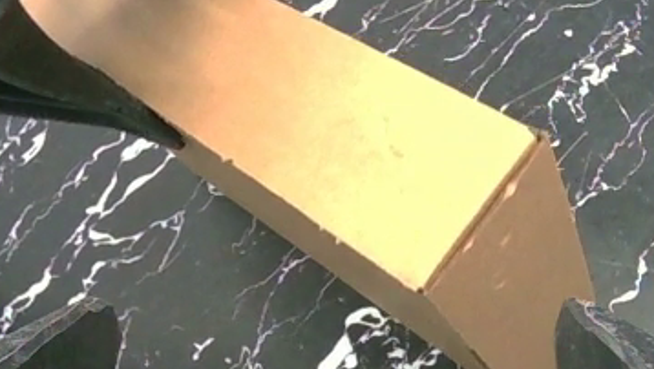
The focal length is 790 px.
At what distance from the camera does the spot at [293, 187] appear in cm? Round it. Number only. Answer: 26
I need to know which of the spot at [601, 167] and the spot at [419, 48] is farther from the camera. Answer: spot at [419, 48]
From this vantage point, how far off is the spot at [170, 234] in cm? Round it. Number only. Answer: 50
